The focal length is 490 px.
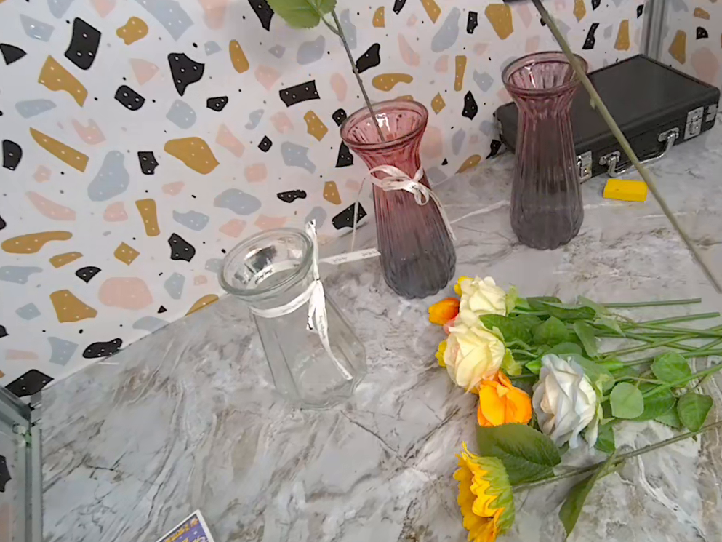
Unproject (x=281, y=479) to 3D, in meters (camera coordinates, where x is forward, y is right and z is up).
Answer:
(0.525, -0.079, -0.207)

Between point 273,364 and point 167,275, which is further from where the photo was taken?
point 167,275

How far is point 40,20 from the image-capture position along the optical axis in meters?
0.574

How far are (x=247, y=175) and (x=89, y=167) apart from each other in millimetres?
175

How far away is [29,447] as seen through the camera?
66.7 centimetres

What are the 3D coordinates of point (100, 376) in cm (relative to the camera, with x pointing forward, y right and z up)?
(72.2, -33.3, -13.6)

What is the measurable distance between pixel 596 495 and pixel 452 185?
526mm

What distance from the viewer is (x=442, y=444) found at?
1.617 feet

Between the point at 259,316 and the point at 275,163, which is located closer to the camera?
the point at 259,316

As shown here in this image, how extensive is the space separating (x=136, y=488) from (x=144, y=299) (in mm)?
252

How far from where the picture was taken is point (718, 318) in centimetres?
49.4

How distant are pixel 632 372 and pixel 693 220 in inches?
10.99

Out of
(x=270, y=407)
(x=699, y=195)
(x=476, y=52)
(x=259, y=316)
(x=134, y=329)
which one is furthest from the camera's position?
(x=476, y=52)

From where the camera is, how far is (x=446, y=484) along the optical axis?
461 mm

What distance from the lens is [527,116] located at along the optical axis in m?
0.566

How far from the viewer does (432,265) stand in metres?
0.619

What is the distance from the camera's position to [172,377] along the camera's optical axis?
26.76 inches

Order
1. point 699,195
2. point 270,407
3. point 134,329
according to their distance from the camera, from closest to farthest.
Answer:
point 270,407 → point 699,195 → point 134,329

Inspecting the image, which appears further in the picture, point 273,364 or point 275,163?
point 275,163

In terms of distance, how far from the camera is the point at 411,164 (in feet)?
1.815

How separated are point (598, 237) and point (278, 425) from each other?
1.555 feet

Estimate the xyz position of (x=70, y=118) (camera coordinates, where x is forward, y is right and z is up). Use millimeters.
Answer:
(619, -300, 147)

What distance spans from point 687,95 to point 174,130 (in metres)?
0.732
